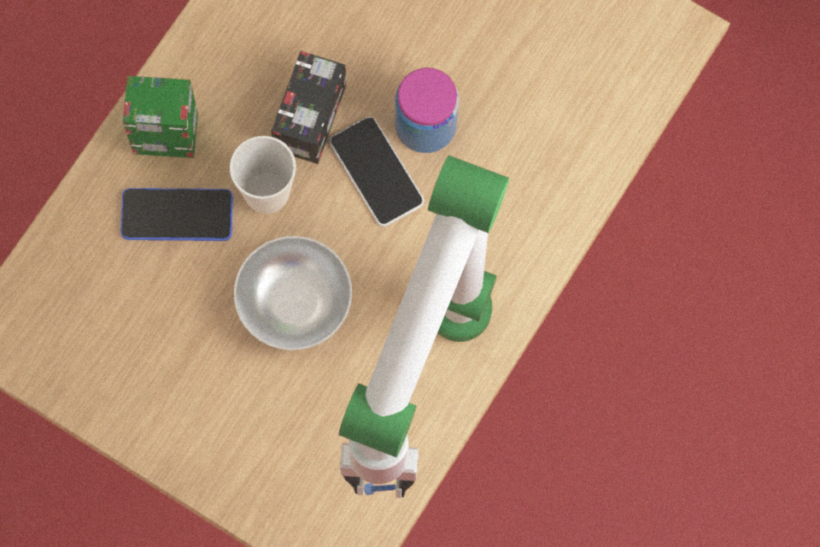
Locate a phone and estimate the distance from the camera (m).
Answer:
[177,214], 3.085 m

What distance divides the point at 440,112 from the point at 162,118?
370 mm

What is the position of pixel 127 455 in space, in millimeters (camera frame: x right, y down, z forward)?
(-376, 243, 3000)

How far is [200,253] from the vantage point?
3.079 meters

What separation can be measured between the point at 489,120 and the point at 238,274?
16.52 inches

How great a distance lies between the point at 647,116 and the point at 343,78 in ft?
1.406

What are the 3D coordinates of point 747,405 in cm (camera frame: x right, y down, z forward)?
(59.5, 23.3, 396.5)

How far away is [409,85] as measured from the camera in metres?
3.021

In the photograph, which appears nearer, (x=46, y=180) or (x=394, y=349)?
(x=394, y=349)

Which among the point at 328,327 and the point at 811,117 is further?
the point at 811,117

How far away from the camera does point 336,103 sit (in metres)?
3.111

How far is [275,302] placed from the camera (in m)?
3.057

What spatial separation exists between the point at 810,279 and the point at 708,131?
328mm

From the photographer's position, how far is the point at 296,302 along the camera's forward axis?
3.057m

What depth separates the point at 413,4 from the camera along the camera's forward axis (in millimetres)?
3183

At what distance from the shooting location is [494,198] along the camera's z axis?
2441 mm

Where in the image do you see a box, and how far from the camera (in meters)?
(310, 105), 3.054 meters

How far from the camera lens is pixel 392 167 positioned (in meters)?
3.107
